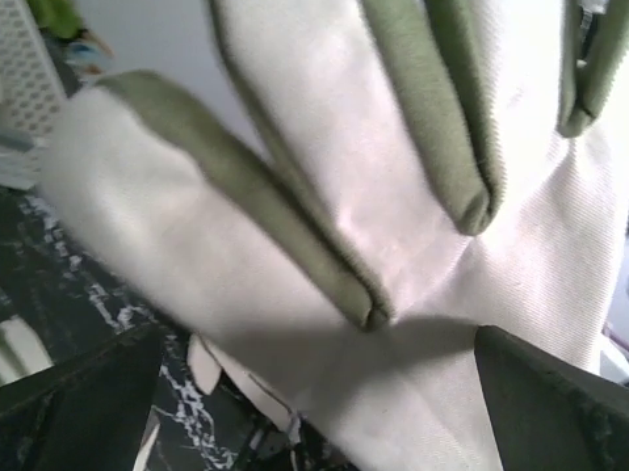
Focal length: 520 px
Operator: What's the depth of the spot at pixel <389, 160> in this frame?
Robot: Approx. 114 mm.
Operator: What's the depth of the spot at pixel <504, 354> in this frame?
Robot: Approx. 124 mm.
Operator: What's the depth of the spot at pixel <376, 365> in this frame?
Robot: Approx. 146 mm.
